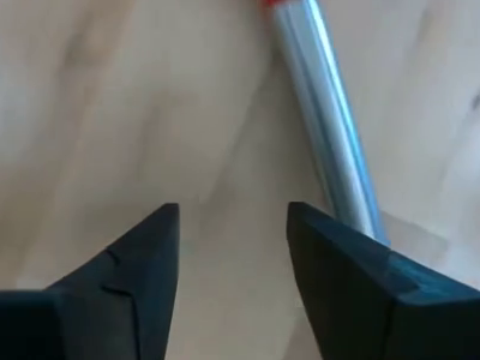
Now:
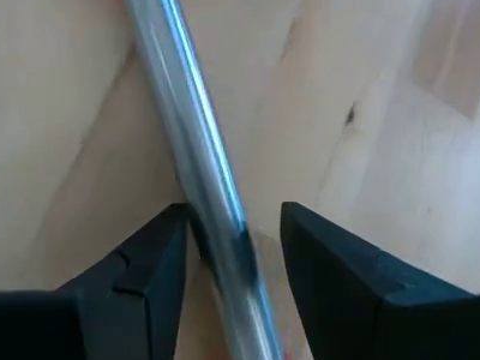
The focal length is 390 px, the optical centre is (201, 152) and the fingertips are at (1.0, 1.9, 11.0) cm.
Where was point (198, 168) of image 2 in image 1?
[334, 159]
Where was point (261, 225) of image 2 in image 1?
[388, 205]
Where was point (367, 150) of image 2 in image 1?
out of view
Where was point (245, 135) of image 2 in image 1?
[377, 123]
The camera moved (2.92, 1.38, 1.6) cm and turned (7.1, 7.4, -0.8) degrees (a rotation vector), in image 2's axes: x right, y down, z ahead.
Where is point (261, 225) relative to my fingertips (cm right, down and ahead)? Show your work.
Same point in image 1: (388, 205)
Lens distortion: small
Corrected for the turn = (388, 205) rotated by (-7.1, -7.4, 0.8) degrees = (332, 254)
Parallax in x = 332 − 261 = 71 px
Pixels from centre = 332 − 201 = 131 px
Depth = (focal length × move right − pixels from centre × move ahead) / parallax = (390 × 2.92 − 131 × 1.6) / 71 = (1138.8 − 209.6) / 71 = 929.2 / 71 = 13.1 cm
Right of the camera = (x − centre x) × depth / focal length = (261 − 201) × 13.1 / 390 = 2.0 cm
Down from the camera = (y − centre y) × depth / focal length = (225 − 152) × 13.1 / 390 = 2.5 cm
Offset = (right, down, depth) − fingertips = (2.0, 2.5, 13.1) − (1.0, 1.9, 11.0) = (1.0, 0.6, 2.1) cm
Between the fingers? no
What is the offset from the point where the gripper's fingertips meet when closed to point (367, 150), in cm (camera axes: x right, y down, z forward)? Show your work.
Same point in image 1: out of view, so can't triangulate
Depth by eye ≈ 14.3 cm
Right of the camera = (x − centre x) × depth / focal length = (367 − 201) × 14.3 / 390 = 6.1 cm
Down from the camera = (y − centre y) × depth / focal length = (150 − 152) × 14.3 / 390 = -0.1 cm
Offset = (right, down, depth) − fingertips = (6.1, -0.1, 14.3) − (1.0, 1.9, 11.0) = (5.1, -2.0, 3.3) cm
Between the fingers? no
